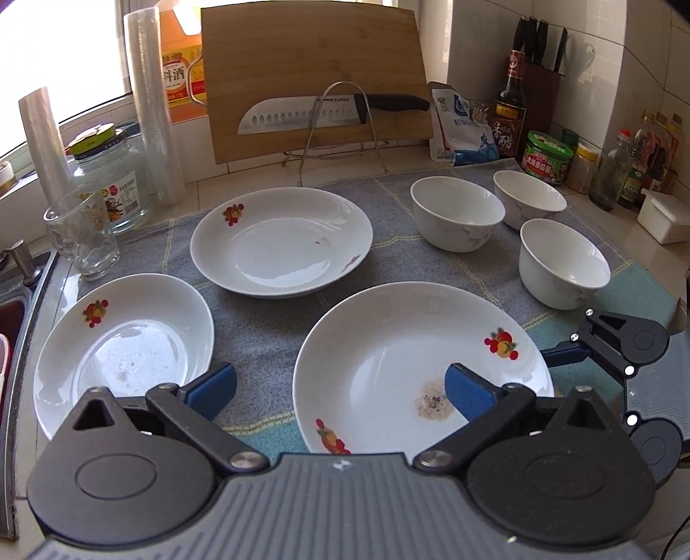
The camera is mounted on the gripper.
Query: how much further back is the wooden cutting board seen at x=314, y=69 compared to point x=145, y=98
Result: 3.0 inches
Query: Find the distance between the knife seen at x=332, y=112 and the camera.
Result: 16.3 inches
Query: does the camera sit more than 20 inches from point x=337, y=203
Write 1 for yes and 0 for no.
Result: 0
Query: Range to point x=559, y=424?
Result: 2.5 inches
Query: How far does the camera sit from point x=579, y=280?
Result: 11.2 inches
